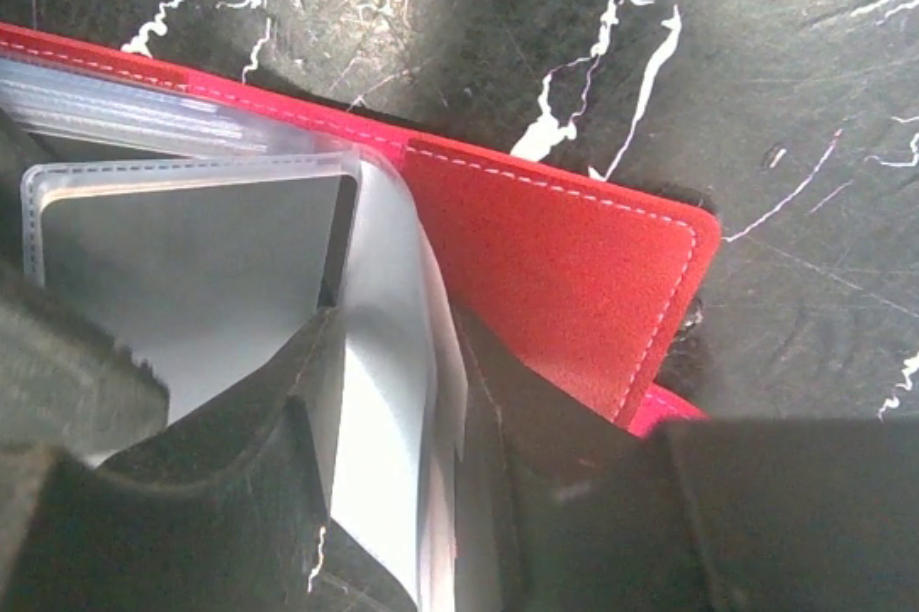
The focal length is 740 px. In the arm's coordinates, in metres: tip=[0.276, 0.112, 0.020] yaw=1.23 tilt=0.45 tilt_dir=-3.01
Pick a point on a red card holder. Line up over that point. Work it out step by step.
Red card holder: pixel (572, 256)
Going straight down, the gripper lands at: (362, 313)
Offset right in the image: about 0.040 m
Offset up in the image: about 0.015 m
Image right, in the arm's axes = (cos(yaw), sin(yaw)) = (cos(1.23), sin(1.23)) = (0.334, 0.942)
Image up, in the arm's axes = (-sin(yaw), cos(yaw)) = (-0.942, 0.334)
Move = offset right * image right + offset up * image up = 0.040 * (0.334, 0.942) + 0.015 * (-0.942, 0.334) = (-0.001, 0.043) m
Goal = tip + move = (0.276, 0.112) + (-0.001, 0.043) = (0.275, 0.155) m
Length of the move = sqrt((-0.001)^2 + 0.043^2) = 0.043 m
Lined up to begin with (within 0.02 m)? 0.043 >= 0.02, so no
